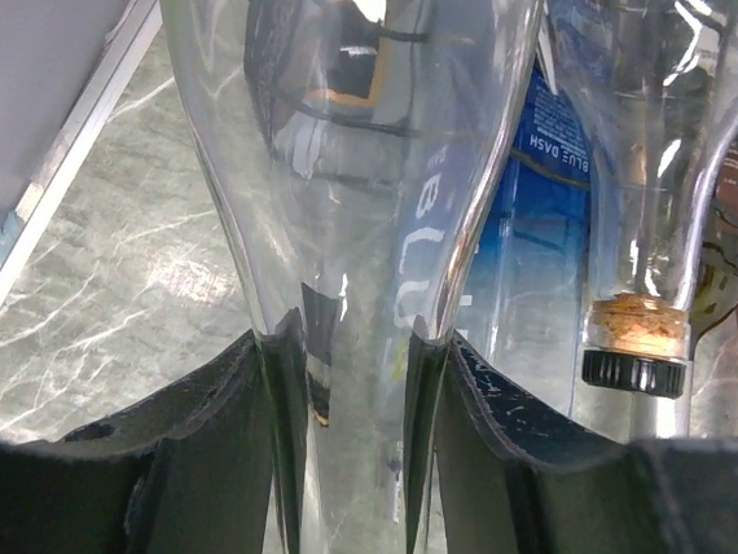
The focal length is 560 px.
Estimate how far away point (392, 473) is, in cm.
12.9
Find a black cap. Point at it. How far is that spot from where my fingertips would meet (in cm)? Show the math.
Where the fingertips would meet: at (361, 332), depth: about 14.9 cm
Black cap: at (624, 372), depth: about 15.9 cm
Ahead = object depth - fingertip depth = 15.9 - 14.9 = 1.0 cm
Right of the fingertips: about 7.5 cm
Down from the fingertips: about 1.3 cm
Total distance = sqrt(ahead^2 + right^2 + down^2) = sqrt(1.0^2 + 7.5^2 + 1.3^2) = 7.7 cm
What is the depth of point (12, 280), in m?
0.271
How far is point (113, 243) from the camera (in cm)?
28.1
